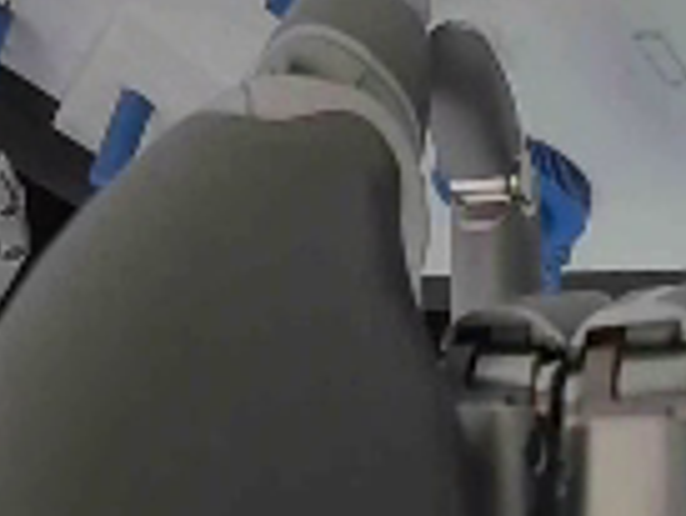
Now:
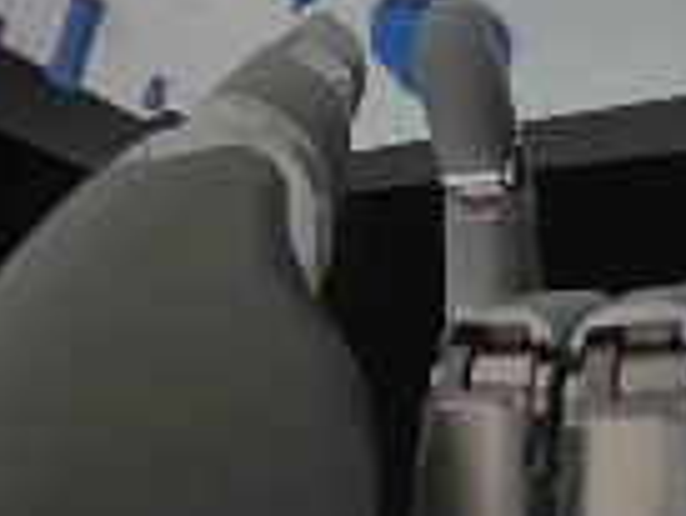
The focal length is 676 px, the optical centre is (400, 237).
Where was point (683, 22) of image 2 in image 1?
out of view
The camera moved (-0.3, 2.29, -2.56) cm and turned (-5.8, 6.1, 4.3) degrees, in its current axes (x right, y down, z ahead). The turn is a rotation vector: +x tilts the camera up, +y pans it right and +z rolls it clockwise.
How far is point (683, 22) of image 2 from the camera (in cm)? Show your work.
Same point in image 1: out of view, so can't triangulate
Depth ≈ 23.0 cm
